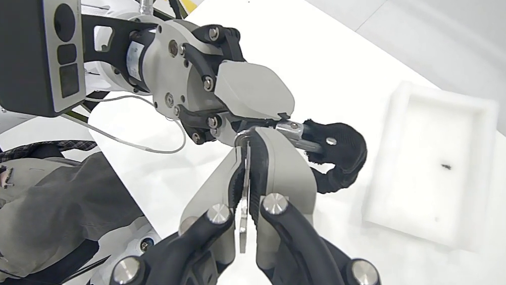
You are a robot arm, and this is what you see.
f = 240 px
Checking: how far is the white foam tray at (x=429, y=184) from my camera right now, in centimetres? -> I'd say 40.2 centimetres.
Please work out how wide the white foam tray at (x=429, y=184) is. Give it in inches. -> 6.9 inches or so.
